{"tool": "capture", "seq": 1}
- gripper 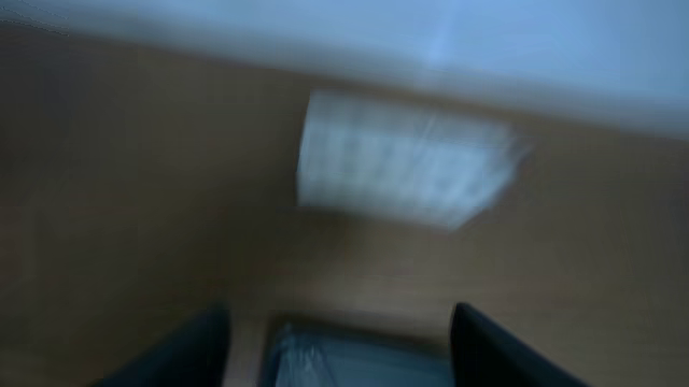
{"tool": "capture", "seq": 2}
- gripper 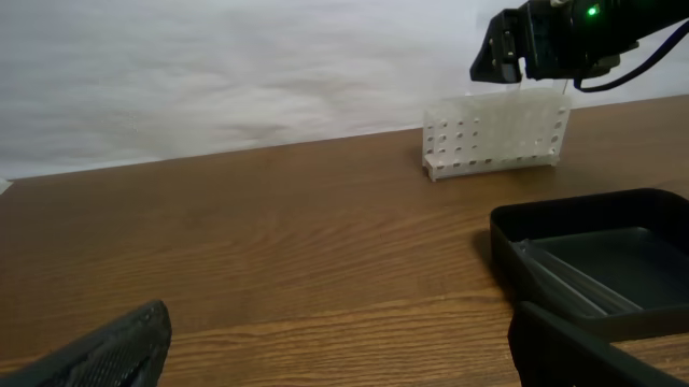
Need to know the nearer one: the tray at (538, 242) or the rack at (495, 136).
The tray.
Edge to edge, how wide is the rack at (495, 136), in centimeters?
About 10.4 cm.
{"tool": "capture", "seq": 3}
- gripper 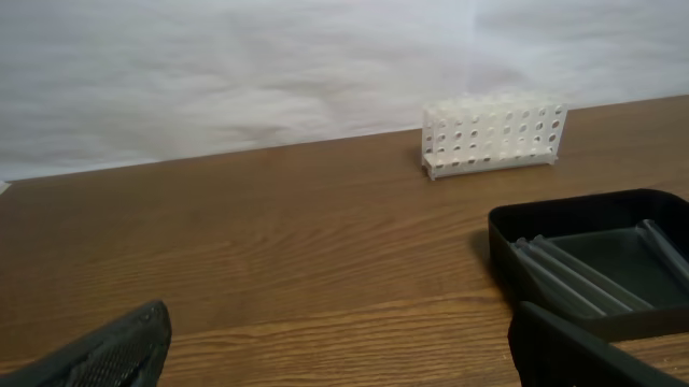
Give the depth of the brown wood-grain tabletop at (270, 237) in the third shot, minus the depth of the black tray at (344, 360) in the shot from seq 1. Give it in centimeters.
6.7 cm.
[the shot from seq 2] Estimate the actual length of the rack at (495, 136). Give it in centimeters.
About 18.8 cm.
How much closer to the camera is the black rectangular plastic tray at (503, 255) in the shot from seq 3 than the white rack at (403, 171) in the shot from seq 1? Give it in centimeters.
11.2 cm.
